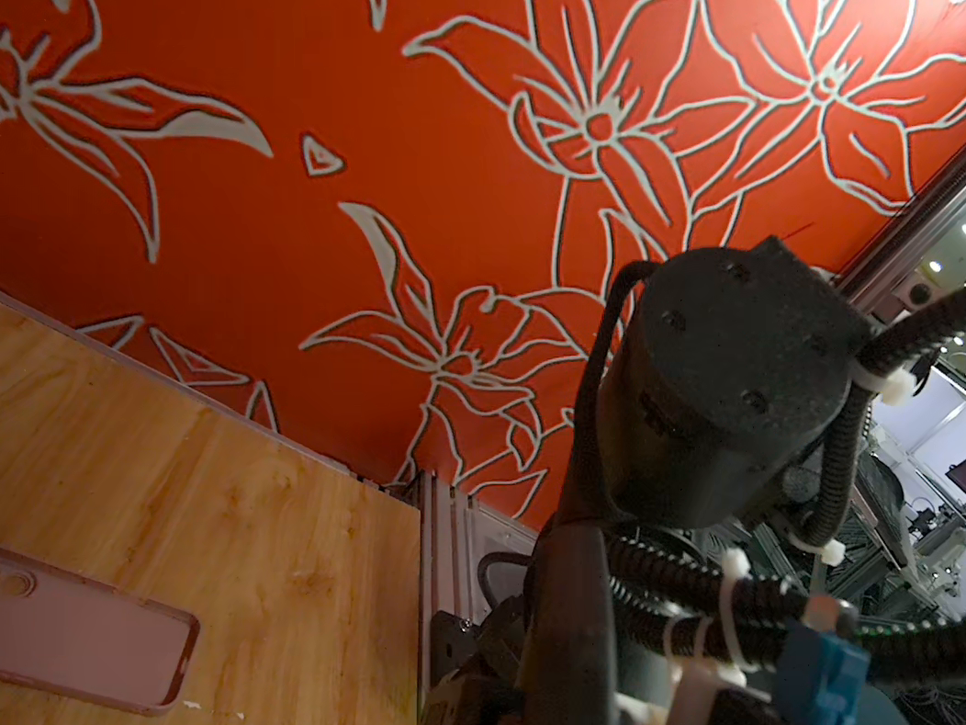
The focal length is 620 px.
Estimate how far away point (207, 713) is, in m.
0.429
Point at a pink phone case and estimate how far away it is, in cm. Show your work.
Pixel: (48, 630)
Edge pixels: (31, 686), (59, 567)
Size in the image = √((59 − 31)² + (686 − 567)²) = 122 px
Real size ≈ 7.6 cm
Distance from the camera = focal length × real size ÷ size in the image = 620 × 7.6 ÷ 122 = 38.6 cm
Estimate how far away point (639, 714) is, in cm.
17.1
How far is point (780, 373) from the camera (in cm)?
15.7
